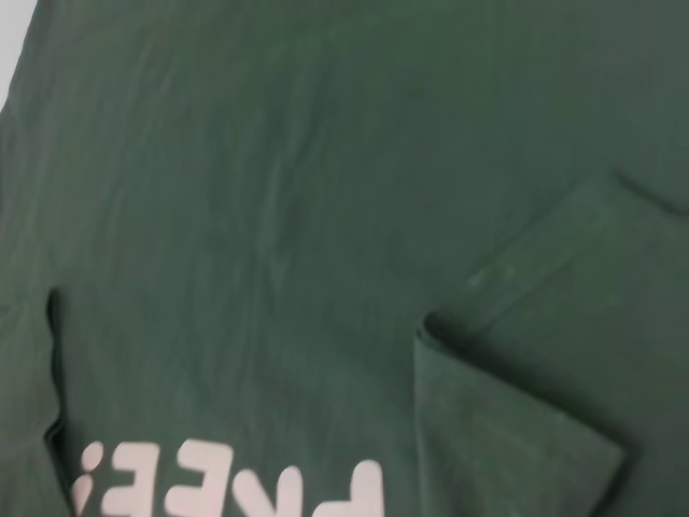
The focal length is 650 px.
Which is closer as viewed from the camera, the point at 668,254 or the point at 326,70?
the point at 668,254

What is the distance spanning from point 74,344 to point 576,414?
0.884ft

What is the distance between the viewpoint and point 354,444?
0.859 feet

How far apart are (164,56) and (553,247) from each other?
29.4 cm

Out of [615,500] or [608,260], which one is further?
[608,260]

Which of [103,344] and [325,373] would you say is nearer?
[325,373]

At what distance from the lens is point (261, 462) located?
0.28m

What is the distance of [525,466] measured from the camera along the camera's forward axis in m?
0.22

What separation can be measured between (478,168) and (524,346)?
0.268 ft

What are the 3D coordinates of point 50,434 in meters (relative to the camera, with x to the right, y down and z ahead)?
(-0.157, 0.091, 0.344)

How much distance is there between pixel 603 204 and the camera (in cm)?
24.7

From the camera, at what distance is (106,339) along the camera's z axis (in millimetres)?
354

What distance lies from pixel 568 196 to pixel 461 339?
0.229ft

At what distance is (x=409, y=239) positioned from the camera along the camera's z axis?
0.28 metres

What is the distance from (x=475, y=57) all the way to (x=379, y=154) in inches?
2.45

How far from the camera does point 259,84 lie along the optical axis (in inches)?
14.61

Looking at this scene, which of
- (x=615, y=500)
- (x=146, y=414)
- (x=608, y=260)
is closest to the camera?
(x=615, y=500)

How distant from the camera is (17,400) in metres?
0.37

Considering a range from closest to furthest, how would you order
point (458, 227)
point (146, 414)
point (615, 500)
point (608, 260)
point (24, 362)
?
1. point (615, 500)
2. point (608, 260)
3. point (458, 227)
4. point (146, 414)
5. point (24, 362)

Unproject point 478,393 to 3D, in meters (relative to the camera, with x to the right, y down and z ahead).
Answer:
(0.047, 0.048, 0.239)

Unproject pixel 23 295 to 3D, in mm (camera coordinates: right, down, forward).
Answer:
(-200, 21, 402)

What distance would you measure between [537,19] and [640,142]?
0.266 feet

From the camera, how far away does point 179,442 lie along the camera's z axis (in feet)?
1.00
